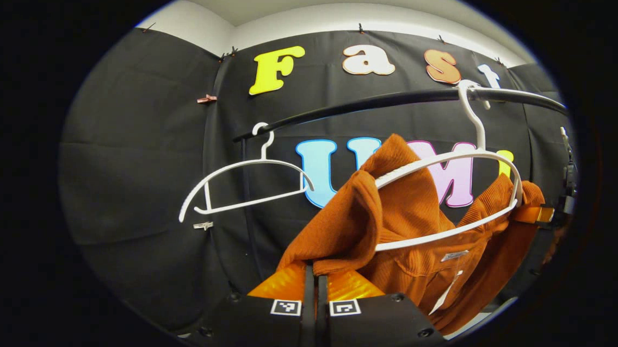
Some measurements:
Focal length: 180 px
Out of the spot at (x=368, y=123) and the black rail @ (x=382, y=100), the one further from the camera is the spot at (x=368, y=123).
The distance from the camera to the spot at (x=379, y=65) is 59.8 centimeters.
Seen from the camera, the spot at (x=198, y=226) lies at a depth of 69.4 centimeters.
In the real scene, the spot at (x=385, y=238) and the black rail @ (x=382, y=100) are separated by 18.3 centimeters, point to point.
In this image, the depth of the spot at (x=267, y=248) is roughly 74.3 centimeters.
Along the camera's viewing axis, the spot at (x=360, y=115) is 63.6 centimeters out.
Out of the spot at (x=300, y=157) and the spot at (x=385, y=238), closest to the camera is the spot at (x=385, y=238).
